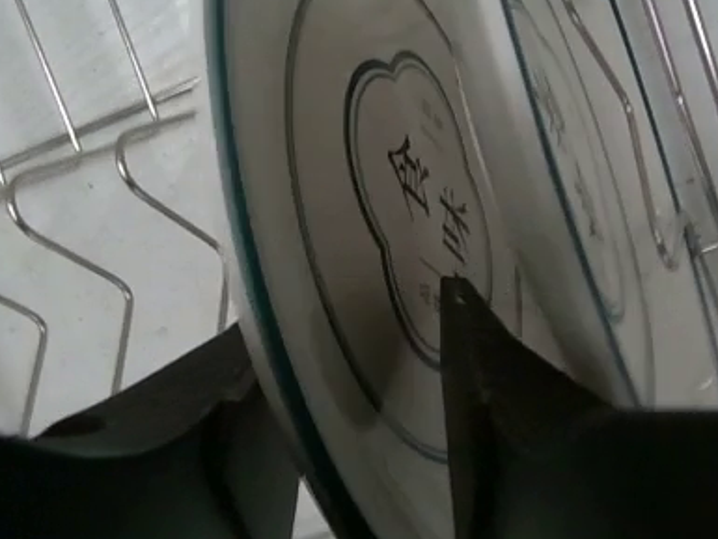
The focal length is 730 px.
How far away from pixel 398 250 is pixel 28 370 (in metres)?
0.218

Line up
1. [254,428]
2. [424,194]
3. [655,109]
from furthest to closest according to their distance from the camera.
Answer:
1. [655,109]
2. [424,194]
3. [254,428]

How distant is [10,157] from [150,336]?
0.085 meters

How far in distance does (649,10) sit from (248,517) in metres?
0.219

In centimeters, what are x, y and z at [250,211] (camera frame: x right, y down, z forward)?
(-1.3, -0.7, 9.0)

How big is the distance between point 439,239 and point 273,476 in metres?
0.062

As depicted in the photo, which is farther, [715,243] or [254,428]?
[715,243]

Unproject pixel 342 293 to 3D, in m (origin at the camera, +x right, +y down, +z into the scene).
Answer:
(-0.002, 0.004, 0.115)

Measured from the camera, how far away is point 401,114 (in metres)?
0.144

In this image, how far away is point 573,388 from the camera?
0.287 feet

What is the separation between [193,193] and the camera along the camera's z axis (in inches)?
10.79

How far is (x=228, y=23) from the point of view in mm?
95

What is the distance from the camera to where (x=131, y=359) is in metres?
0.292

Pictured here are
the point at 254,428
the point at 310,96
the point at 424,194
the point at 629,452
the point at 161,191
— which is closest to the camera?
the point at 629,452

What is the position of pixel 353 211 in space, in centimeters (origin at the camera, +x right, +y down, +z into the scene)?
(-0.1, -1.0, 12.4)

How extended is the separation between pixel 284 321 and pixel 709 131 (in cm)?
20.8

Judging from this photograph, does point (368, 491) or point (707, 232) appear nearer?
point (368, 491)

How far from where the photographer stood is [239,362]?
99 millimetres

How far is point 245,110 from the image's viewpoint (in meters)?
0.095

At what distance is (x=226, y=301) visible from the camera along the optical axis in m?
0.282

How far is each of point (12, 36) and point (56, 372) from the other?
129 mm

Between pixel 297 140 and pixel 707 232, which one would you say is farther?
pixel 707 232

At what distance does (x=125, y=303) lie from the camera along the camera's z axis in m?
0.285
